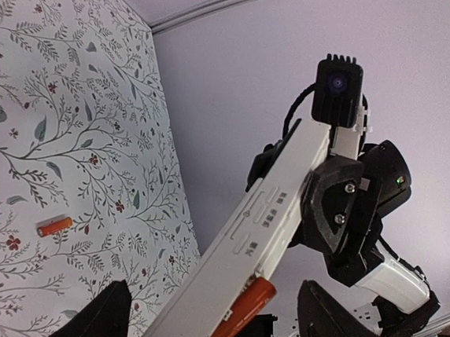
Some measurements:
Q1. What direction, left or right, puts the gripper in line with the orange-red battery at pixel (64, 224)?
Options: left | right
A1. left

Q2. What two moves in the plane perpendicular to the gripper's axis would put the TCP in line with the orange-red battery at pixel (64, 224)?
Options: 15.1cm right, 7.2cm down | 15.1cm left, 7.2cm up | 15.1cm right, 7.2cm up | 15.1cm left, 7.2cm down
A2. 15.1cm left, 7.2cm down

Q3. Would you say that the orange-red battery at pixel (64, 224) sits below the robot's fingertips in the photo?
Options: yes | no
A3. no

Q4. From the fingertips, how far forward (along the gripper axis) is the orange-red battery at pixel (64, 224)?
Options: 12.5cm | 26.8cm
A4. 12.5cm

